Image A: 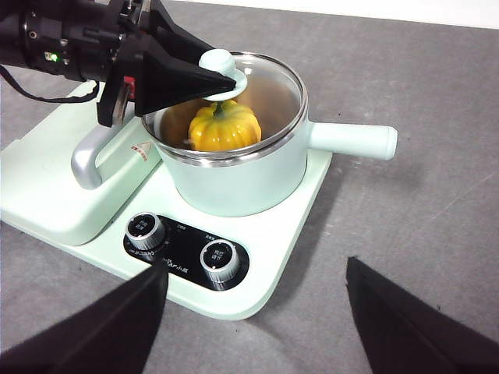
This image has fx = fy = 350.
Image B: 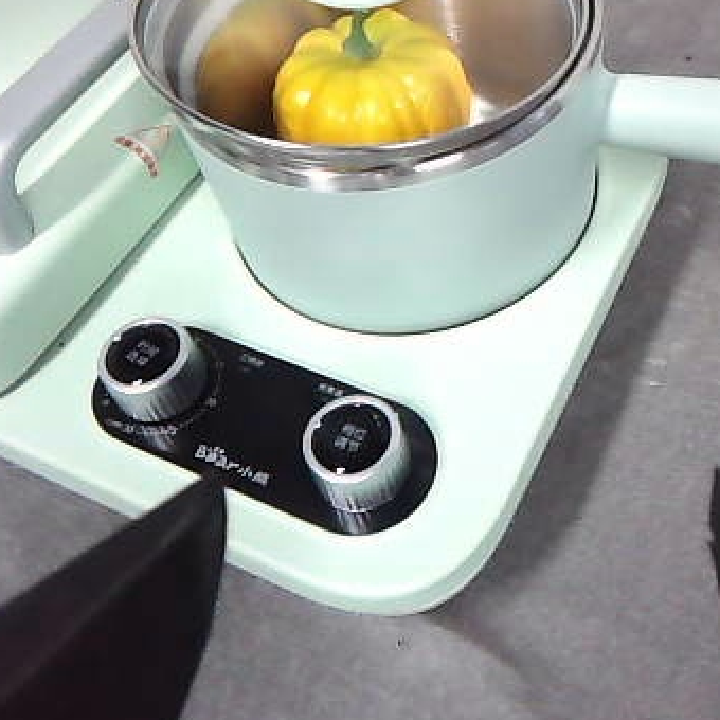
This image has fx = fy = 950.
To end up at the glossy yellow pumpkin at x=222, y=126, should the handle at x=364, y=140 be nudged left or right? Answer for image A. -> Left
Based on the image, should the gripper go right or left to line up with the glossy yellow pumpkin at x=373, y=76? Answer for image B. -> Left
